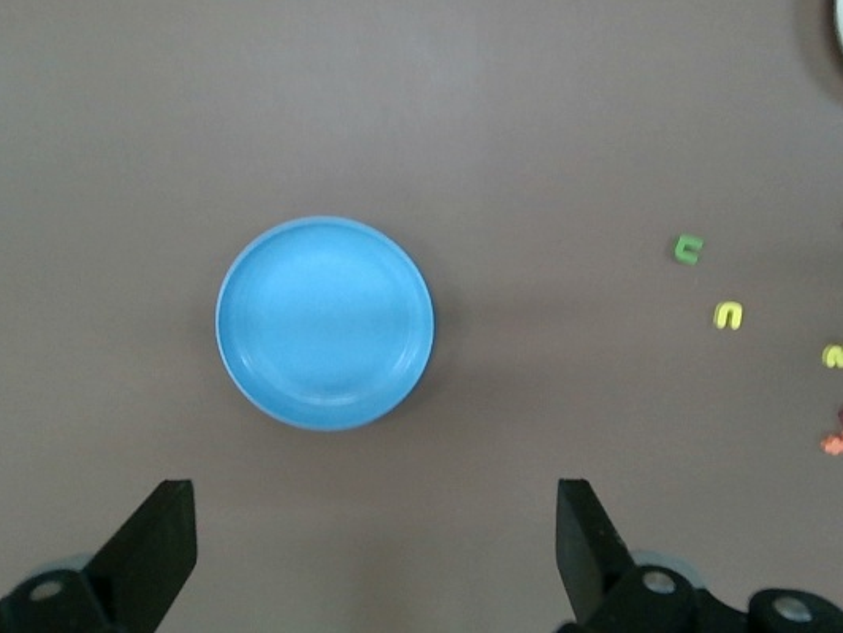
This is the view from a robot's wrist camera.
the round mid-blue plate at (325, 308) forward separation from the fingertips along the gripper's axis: 0.410 m
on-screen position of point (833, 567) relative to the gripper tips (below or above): below
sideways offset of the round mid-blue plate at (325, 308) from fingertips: 0.076 m to the left
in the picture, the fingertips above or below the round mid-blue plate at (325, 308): below
